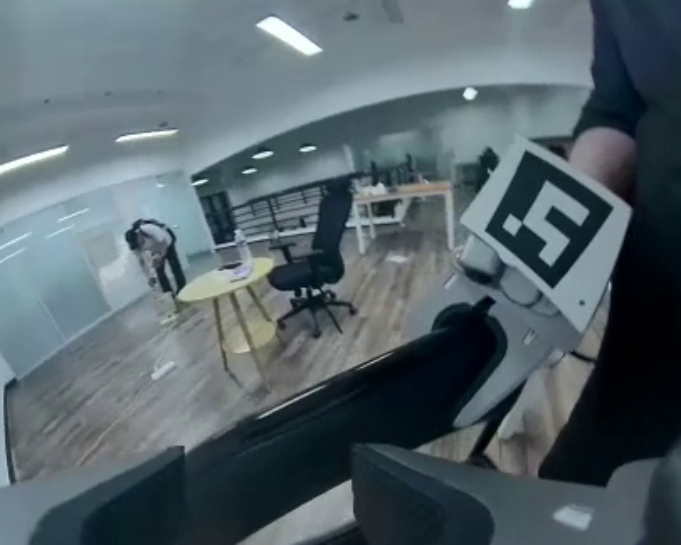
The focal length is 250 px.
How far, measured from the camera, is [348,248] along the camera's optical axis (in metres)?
3.833

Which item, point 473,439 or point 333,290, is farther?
point 333,290

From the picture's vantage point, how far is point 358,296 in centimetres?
235.6

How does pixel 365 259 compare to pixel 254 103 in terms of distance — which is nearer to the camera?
pixel 365 259

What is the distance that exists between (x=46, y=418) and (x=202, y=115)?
5.118 meters

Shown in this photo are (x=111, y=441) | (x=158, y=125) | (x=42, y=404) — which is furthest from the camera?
(x=158, y=125)

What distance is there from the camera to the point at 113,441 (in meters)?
0.916

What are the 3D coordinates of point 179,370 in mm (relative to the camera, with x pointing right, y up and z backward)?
(-1229, -741, -1592)

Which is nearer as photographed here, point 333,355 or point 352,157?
point 333,355

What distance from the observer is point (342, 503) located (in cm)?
72.2

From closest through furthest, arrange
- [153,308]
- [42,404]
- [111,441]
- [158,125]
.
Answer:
[111,441], [42,404], [153,308], [158,125]

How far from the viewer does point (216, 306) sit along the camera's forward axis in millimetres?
1394

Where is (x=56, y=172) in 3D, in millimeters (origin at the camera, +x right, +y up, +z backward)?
(-4090, 1873, -2350)

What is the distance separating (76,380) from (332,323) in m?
2.647

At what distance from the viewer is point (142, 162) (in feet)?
12.190

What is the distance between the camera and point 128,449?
877 mm

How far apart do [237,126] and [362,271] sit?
138.28 inches

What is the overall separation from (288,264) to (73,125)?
13.134 feet

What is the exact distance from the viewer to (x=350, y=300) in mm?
2302

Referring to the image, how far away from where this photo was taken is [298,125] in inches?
164.75

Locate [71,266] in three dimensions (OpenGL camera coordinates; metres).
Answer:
(-4.016, 0.326, -2.566)

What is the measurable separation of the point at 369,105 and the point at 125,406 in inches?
198.28

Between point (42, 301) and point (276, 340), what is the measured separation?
374.2 centimetres
